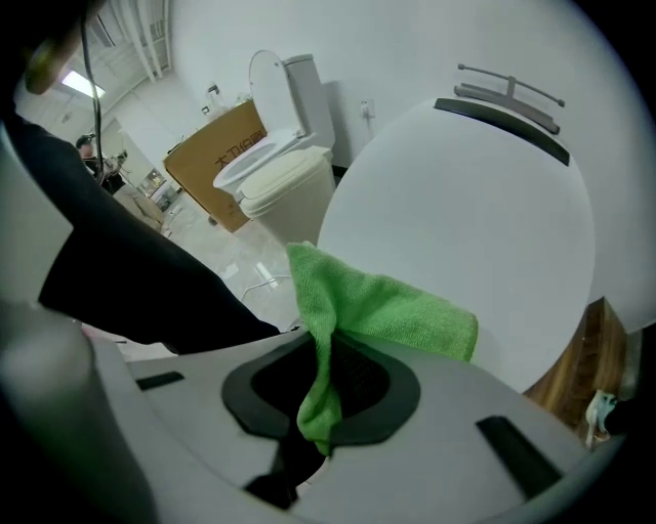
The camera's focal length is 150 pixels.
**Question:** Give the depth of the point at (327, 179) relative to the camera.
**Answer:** 42.7 cm.

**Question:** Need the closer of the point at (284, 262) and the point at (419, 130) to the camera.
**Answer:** The point at (419, 130).

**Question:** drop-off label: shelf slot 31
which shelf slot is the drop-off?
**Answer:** The drop-off is shelf slot 31.

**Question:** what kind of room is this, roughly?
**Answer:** It's an indoor space with white walls and a shiny, light-coloured floor.

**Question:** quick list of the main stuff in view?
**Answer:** Toilet, open toilet seat, cardboard box, lidded bin, green cloth, people in the background

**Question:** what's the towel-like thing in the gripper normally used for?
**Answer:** It's normally used for wiping and cleaning surfaces.

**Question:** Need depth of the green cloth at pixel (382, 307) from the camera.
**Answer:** 11.0 cm.

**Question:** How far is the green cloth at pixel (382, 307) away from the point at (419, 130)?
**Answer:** 29.2 cm.

